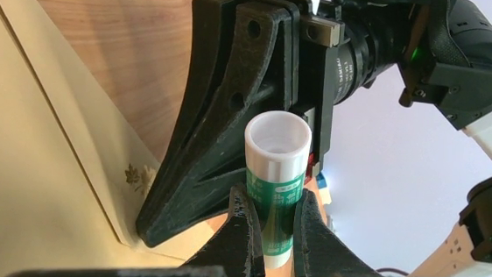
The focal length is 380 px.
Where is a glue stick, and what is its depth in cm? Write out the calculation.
Pixel: (277, 132)
Edge pixels: (248, 189), (301, 189)
Size in pixels = 301 - 248 = 53 px
Real size ≈ 1.7 cm
Depth = focal length · real size / size in pixels = 380 · 1.7 / 53 = 12.2 cm
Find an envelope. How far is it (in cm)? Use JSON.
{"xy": [32, 165], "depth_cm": 13.9}
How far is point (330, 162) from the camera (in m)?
0.88
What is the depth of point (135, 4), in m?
0.24
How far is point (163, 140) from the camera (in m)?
0.23
